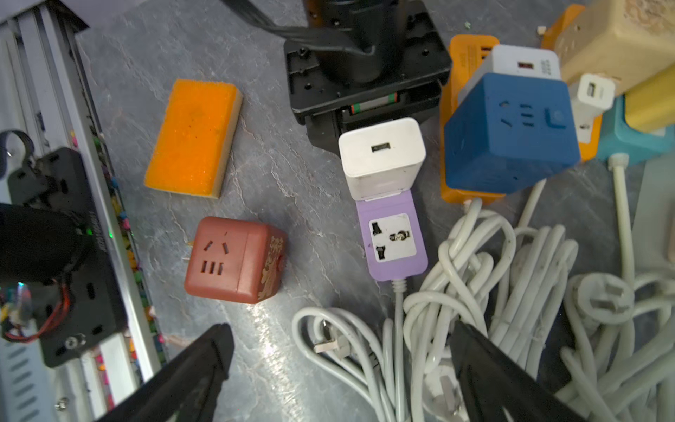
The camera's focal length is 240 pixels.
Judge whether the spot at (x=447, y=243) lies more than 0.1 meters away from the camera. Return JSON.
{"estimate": true}
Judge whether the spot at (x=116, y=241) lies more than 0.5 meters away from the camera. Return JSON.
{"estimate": false}
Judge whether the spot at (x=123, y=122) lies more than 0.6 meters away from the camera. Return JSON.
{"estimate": false}
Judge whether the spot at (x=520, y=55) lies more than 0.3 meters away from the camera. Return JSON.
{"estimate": false}
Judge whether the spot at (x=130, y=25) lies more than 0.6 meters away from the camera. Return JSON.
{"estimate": false}
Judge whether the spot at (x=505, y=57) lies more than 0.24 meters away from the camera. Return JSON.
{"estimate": false}
